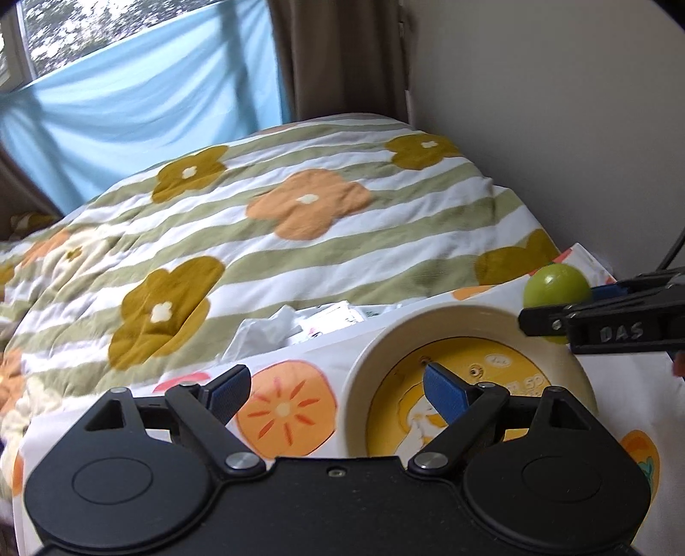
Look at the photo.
- camera range to the point at [524, 253]: 53 cm
- the point at [309, 110] camera depth: 113 cm
- measured depth of the point at [274, 103]: 119 cm
- estimated depth of the point at [434, 108]: 101 cm
- real distance the point at [274, 103] to the point at [524, 253]: 119 cm
